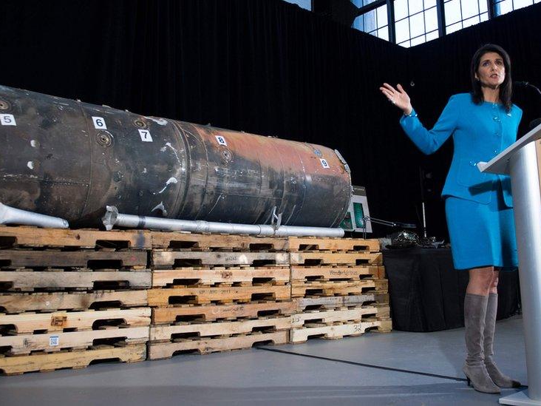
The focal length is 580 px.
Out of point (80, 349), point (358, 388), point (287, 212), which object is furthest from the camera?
point (287, 212)

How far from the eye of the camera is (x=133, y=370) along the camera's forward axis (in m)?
3.85

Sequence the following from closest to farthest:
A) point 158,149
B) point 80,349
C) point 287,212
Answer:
point 80,349 < point 158,149 < point 287,212

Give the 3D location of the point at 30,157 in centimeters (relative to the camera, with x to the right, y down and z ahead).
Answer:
(-168, -32, 399)

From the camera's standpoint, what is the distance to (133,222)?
4.49 m

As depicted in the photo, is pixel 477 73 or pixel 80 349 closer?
pixel 477 73

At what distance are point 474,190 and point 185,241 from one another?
2.42 meters

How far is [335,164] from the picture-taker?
622 cm

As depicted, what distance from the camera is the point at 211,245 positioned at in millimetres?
4817

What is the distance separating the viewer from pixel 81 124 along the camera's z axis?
14.3 feet

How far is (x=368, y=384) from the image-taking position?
3.29 m

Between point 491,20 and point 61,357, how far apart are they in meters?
8.65

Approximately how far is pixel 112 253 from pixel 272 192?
1738mm

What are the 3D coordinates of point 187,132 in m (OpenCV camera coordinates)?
(-0.73, -0.62, 5.06)

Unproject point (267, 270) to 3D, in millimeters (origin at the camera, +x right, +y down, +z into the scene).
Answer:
(-24, 603, 5174)

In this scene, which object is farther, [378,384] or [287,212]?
[287,212]

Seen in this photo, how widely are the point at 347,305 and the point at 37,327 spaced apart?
10.1ft

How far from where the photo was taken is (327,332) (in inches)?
217

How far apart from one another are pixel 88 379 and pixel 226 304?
1579 millimetres

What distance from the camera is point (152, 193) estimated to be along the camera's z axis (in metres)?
4.64

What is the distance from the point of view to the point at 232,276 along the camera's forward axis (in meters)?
4.93

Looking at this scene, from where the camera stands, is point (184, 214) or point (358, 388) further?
point (184, 214)

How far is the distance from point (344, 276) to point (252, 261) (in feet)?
3.86
